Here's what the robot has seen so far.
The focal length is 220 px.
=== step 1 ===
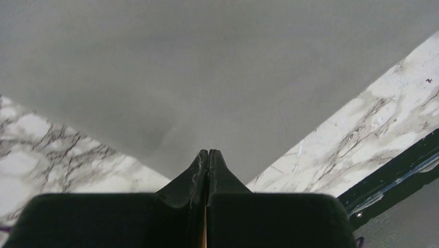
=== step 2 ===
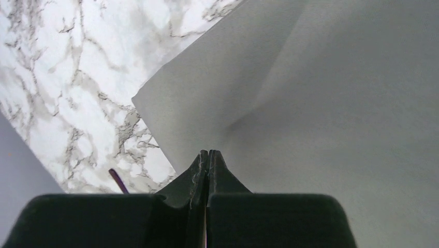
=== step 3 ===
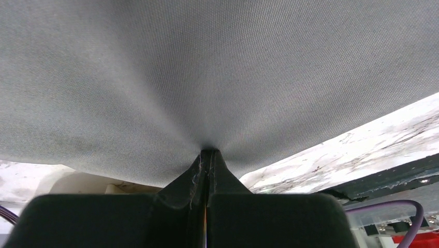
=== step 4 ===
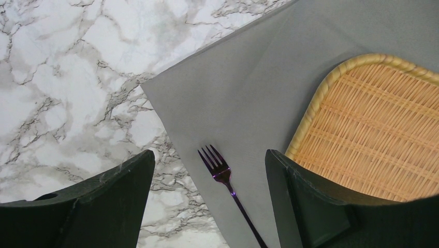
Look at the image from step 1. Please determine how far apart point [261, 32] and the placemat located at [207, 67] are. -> Around 0.050 metres, point to point.
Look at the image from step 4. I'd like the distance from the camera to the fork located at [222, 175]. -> I'd estimate 0.284 metres.
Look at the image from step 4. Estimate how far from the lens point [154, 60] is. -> Looks like 0.269 metres.
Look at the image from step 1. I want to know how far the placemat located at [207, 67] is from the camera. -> Around 0.180 metres.
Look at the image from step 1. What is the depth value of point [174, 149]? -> The camera is 0.217 metres from point [174, 149].
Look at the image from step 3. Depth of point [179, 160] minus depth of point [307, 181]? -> Approximately -0.092 metres.
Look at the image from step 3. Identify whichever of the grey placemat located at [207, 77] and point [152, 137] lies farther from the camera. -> Point [152, 137], by depth.
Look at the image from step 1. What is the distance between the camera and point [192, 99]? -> Estimated at 0.192 metres.
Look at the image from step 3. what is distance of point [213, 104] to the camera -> It's about 0.109 metres away.
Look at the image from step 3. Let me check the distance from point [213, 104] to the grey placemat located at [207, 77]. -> Around 0.016 metres, point to point.
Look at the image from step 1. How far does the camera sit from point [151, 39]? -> About 0.162 metres from the camera.
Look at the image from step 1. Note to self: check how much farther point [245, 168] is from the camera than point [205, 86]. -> Approximately 0.058 metres.
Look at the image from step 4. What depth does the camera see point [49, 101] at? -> 0.291 metres.
